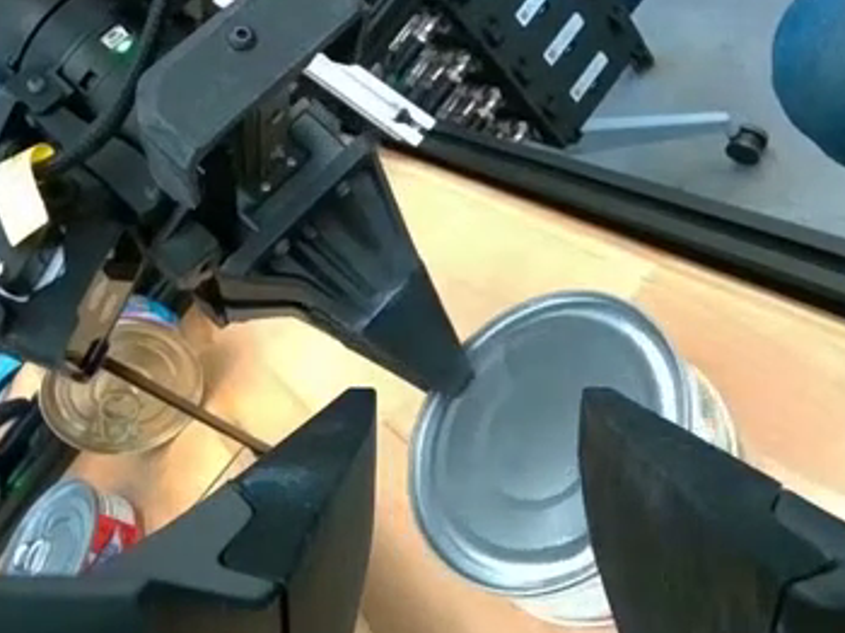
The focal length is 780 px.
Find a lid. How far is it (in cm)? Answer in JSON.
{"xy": [570, 344], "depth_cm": 22.3}
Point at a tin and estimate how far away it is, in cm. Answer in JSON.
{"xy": [78, 527], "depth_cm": 40.9}
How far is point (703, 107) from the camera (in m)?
1.359
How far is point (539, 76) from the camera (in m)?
0.616
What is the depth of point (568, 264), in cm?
34.6
